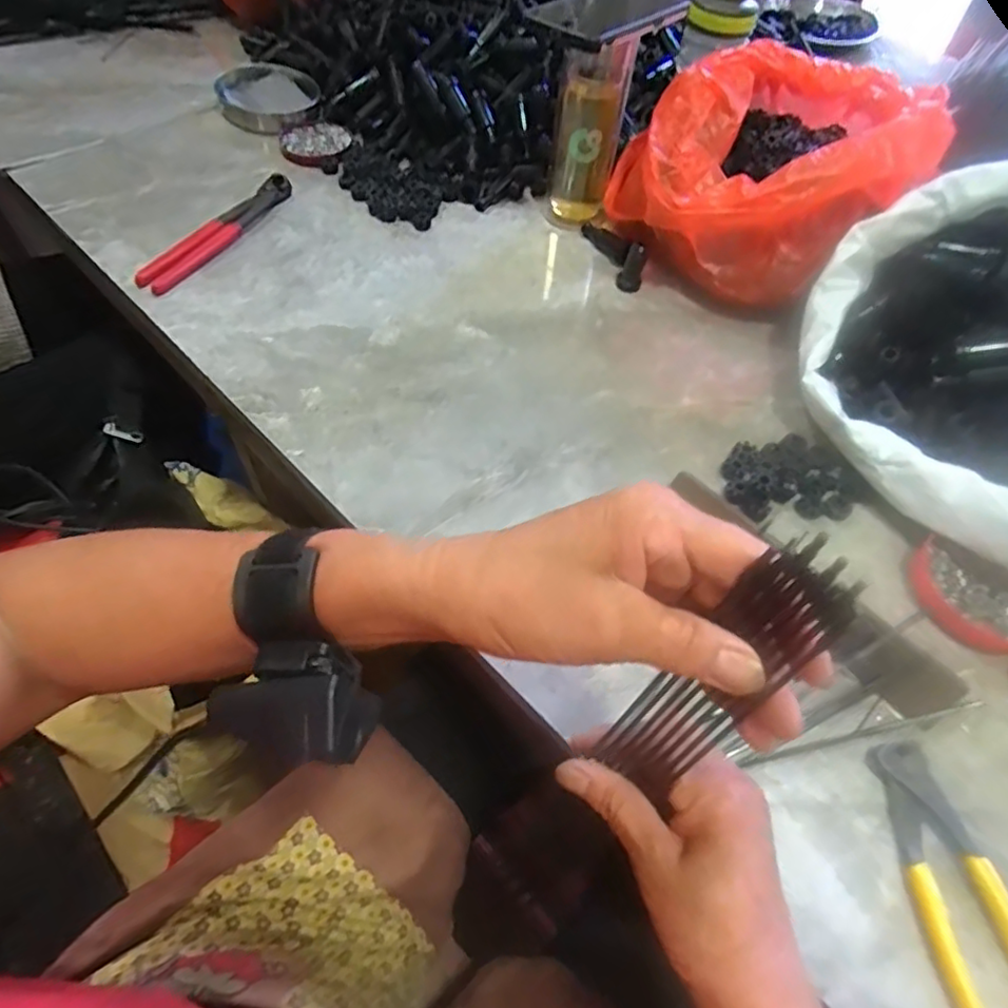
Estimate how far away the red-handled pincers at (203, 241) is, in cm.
63.2
